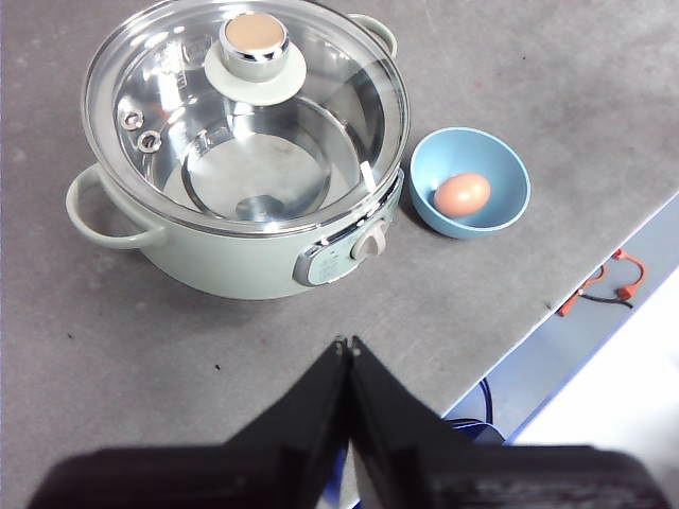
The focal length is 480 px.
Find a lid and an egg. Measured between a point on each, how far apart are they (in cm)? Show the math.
Lid: at (225, 164), depth ≈ 44.6 cm
Egg: at (463, 195), depth ≈ 47.2 cm
Difference in the image plane ≈ 22.8 cm
Depth difference = 47.2 - 44.6 = 2.6 cm
Straight-line distance = √(difference in the image plane² + depth difference²) = √(22.8² + 2.6²) = 22.9 cm
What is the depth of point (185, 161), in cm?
41.5
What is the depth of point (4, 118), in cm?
49.3
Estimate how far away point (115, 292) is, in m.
0.43
